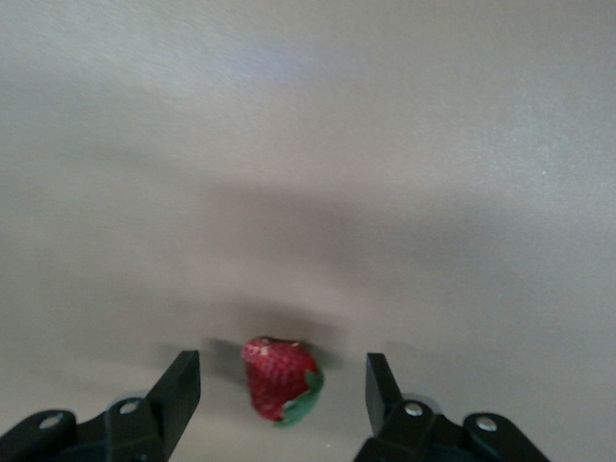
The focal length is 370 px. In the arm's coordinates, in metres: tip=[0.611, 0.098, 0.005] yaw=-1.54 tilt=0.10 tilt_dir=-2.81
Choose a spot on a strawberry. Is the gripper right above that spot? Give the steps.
Strawberry: pixel (285, 375)
Spot straight below the gripper: (285, 368)
Gap right in the picture ~ 0.000 m
Gap up in the picture ~ 0.005 m
Picture right, in the arm's axes = (cos(yaw), sin(yaw)) = (cos(-1.54), sin(-1.54)) = (0.031, -1.000)
Picture up, in the arm's axes = (-sin(yaw), cos(yaw)) = (1.000, 0.031)
Move = gap right * picture right + gap up * picture up = 0.000 * (0.031, -1.000) + 0.005 * (1.000, 0.031) = (0.005, 0.000) m
Target = tip + move = (0.611, 0.098) + (0.005, 0.000) = (0.616, 0.098) m
Distance to move = sqrt(0.005**2 + 0.000**2) = 0.005 m
Lined up (within 0.02 m)? 0.005 < 0.02, so yes
